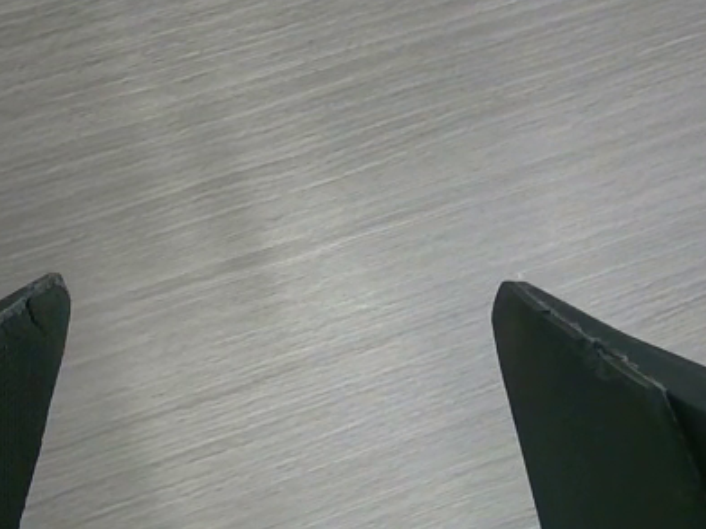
Depth reading at the surface at x=320, y=376?
Answer: Somewhere near 41.0 centimeters.
Give me the depth of the surface at x=51, y=302.
Answer: Close to 13.7 centimeters.
How far is the surface at x=416, y=477 from me, looking through this camera?
Answer: I'd estimate 42.3 centimeters.
